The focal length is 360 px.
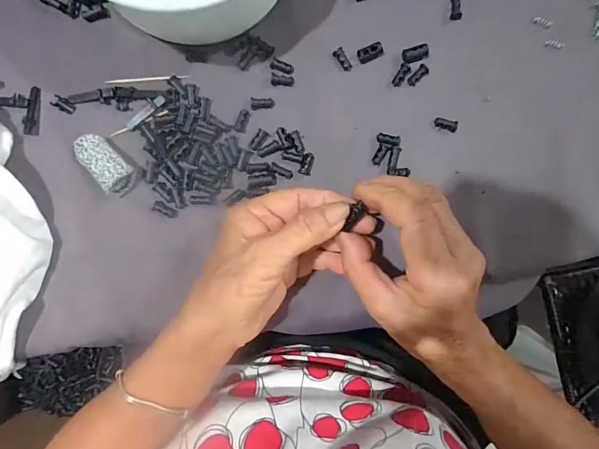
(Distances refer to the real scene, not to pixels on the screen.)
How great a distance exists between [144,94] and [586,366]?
0.57 meters

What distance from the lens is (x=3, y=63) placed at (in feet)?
0.87

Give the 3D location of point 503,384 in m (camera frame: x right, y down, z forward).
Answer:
(0.131, 0.103, 0.231)

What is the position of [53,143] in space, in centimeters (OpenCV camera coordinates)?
(-18.4, -6.1, 26.5)

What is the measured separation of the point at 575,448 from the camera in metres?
0.25

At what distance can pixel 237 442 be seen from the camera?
23.7 cm

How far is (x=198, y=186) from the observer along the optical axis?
26.7 centimetres

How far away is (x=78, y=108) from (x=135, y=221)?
0.09 m

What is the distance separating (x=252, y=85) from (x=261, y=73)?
0.037 ft

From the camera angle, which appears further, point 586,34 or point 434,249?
point 586,34

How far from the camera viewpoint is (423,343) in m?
0.22

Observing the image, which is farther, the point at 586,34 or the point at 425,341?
the point at 586,34

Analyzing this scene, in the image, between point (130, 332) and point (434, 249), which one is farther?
point (130, 332)

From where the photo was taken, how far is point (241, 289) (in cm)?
19.9

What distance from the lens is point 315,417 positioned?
0.859ft

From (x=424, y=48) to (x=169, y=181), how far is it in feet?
0.72

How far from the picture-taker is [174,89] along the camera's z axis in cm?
26.3

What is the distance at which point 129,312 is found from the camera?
266mm

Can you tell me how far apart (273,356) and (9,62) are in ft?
1.03

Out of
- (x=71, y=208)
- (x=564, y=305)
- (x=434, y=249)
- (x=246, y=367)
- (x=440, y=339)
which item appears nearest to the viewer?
(x=434, y=249)

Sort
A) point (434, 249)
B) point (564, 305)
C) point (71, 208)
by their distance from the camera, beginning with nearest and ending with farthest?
point (434, 249) < point (71, 208) < point (564, 305)

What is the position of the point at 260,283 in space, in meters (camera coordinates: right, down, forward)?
(-0.022, 0.033, 0.200)

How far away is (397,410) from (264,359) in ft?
0.39
